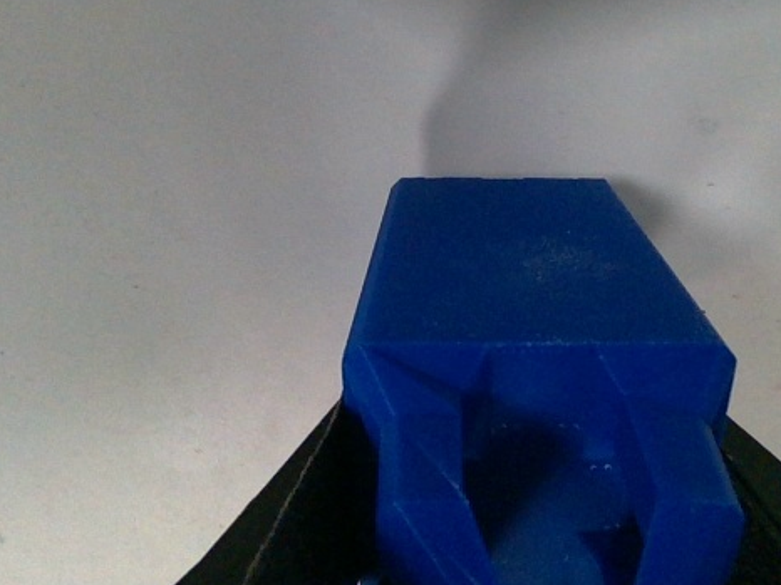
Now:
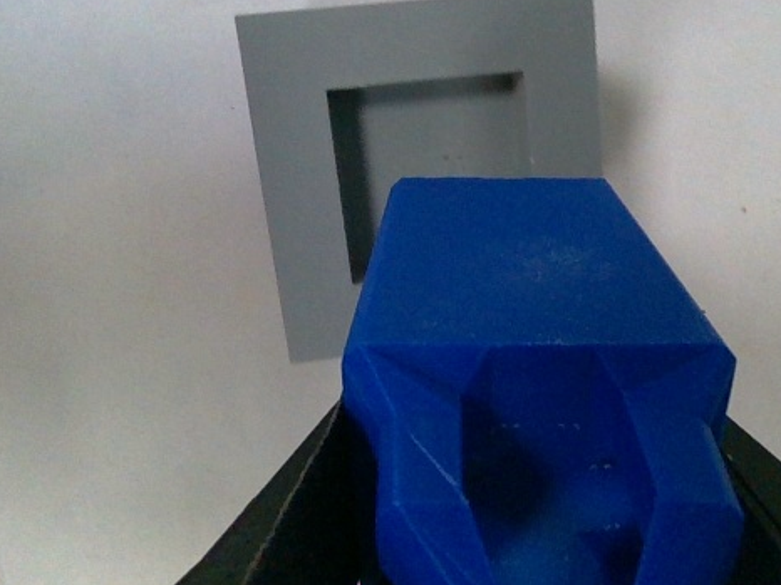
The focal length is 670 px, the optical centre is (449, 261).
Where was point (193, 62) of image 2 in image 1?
out of view
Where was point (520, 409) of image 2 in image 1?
moved
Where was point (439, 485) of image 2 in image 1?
on the gripper
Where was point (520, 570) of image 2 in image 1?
moved
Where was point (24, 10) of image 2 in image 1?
out of view
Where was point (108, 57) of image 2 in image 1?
out of view
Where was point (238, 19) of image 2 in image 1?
out of view
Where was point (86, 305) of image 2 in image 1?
out of view
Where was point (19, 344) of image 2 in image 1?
out of view
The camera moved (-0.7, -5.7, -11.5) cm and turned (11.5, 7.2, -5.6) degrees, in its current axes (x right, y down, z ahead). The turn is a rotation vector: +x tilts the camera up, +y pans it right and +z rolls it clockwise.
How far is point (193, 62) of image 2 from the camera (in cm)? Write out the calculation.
Same point in image 1: out of view, so can't triangulate
Estimated depth ≈ 23.7 cm
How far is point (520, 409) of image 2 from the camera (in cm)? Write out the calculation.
Same point in image 1: it moved, so can't triangulate
Estimated depth ≈ 7.6 cm
